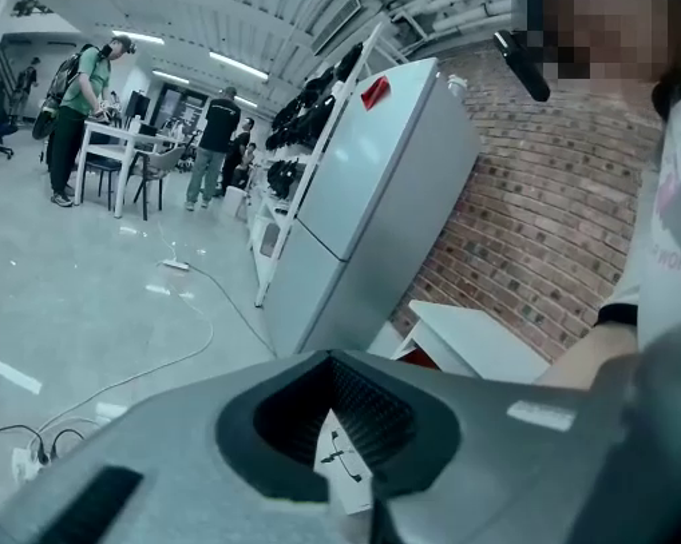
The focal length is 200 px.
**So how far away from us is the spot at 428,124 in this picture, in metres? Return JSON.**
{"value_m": 0.608}

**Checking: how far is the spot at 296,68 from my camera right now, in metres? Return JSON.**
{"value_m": 2.504}

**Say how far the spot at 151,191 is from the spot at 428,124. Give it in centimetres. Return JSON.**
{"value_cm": 316.6}

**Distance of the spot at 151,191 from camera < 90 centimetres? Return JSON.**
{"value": false}

